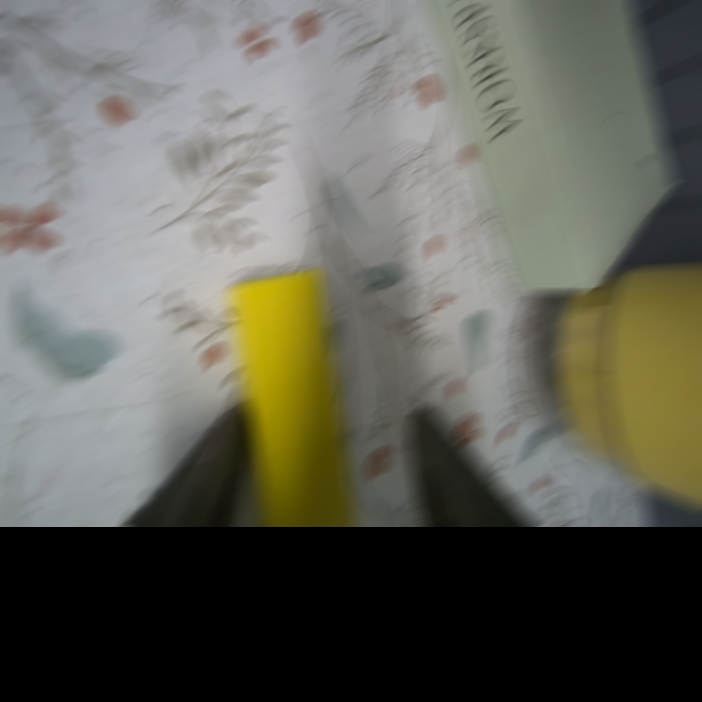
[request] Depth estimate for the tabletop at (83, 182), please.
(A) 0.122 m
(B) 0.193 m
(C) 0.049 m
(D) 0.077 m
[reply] D
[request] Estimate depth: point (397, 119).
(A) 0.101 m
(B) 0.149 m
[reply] B
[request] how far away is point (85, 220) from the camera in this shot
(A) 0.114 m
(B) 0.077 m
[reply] B
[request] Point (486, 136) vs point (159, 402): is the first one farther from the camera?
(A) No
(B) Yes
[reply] B
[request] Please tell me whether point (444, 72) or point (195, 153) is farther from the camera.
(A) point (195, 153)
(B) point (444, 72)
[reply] B
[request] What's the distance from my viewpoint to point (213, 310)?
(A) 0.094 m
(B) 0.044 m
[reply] A
